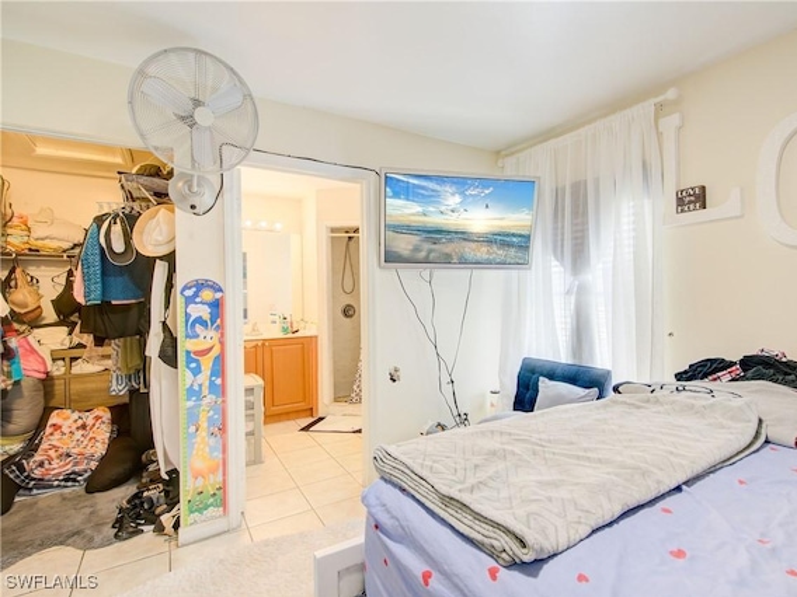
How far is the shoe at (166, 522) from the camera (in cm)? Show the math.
Opposite edges: (174, 506), (174, 536)
Physical size across the line of sight ~ 16.6 cm
Size in pixels = 536 - 506 = 30 px
Focal length ~ 400 px
Depth = focal length * physical size / size in pixels = 400 * 16.6 / 30 = 221.3 cm
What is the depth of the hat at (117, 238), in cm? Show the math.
Opposite edges: (110, 212), (123, 266)
Physical size across the line of sight ~ 31.8 cm
Size in pixels = sqrt((123 - 110)**2 + (266 - 212)**2) = 56 px
Depth = focal length * physical size / size in pixels = 400 * 31.8 / 56 = 227.1 cm
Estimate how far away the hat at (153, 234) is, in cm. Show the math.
Opposite edges: (155, 205), (155, 258)
Physical size across the line of sight ~ 28.5 cm
Size in pixels = 258 - 205 = 53 px
Depth = focal length * physical size / size in pixels = 400 * 28.5 / 53 = 215.1 cm
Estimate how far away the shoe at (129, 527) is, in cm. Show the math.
Opposite edges: (114, 528), (142, 528)
Physical size across the line of sight ~ 15.1 cm
Size in pixels = 142 - 114 = 28 px
Depth = focal length * physical size / size in pixels = 400 * 15.1 / 28 = 215.7 cm
